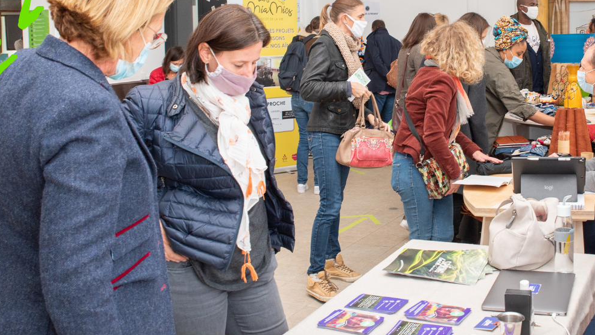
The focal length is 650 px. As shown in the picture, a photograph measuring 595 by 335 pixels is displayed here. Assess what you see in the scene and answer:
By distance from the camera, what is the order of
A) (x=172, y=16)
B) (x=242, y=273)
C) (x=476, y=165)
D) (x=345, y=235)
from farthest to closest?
(x=172, y=16) > (x=345, y=235) > (x=476, y=165) > (x=242, y=273)

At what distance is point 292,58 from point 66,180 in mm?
5795

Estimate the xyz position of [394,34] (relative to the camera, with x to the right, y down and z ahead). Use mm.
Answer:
(1450, -1986, 9639)

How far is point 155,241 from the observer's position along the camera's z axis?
1.31 meters

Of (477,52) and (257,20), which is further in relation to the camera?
(477,52)

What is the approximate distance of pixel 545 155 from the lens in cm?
434

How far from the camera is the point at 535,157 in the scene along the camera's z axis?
2898mm

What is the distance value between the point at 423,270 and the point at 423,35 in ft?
8.58

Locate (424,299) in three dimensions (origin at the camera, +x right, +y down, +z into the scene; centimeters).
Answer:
(39, 40, 198)

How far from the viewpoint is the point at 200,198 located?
1888 mm

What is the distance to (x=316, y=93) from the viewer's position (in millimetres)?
3592

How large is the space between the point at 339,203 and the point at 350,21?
104 cm

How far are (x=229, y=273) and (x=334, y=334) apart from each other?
1.22 ft

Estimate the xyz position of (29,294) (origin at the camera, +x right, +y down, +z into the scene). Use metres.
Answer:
(-0.48, 0.23, 1.18)

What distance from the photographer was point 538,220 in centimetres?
234

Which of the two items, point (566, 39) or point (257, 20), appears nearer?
point (257, 20)

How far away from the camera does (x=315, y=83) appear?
360 cm

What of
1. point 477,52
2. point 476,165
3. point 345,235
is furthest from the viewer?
point 345,235

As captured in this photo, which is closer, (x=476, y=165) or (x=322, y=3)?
(x=476, y=165)

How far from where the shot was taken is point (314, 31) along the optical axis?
7.70m

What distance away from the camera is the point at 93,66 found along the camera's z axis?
123 cm

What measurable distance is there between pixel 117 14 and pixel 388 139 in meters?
2.57

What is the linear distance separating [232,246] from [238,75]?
50cm
